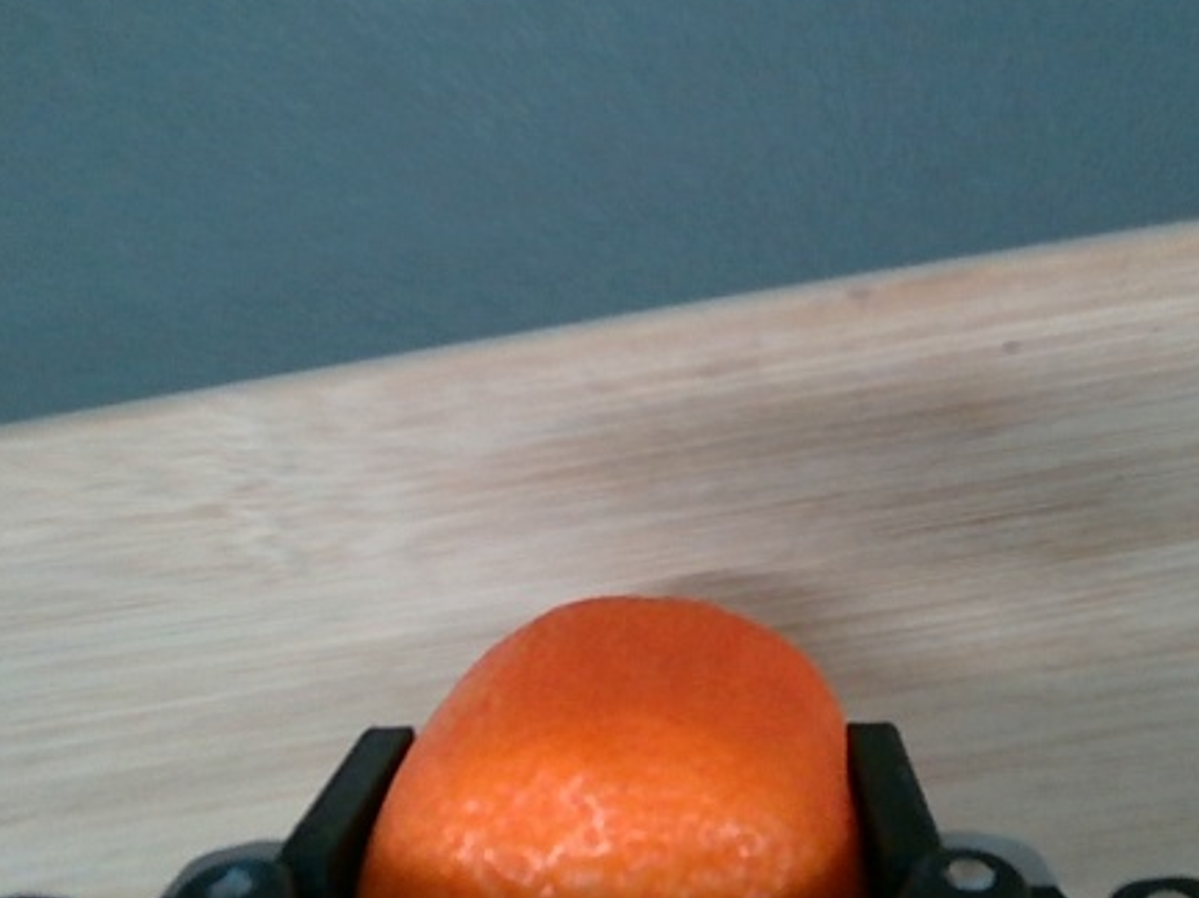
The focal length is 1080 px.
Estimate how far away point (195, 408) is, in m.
0.187
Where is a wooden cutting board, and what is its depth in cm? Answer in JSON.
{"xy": [1181, 525], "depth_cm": 18.5}
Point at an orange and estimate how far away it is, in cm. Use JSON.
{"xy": [616, 871], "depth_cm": 11.1}
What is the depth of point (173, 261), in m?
0.196
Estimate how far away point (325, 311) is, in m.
0.197
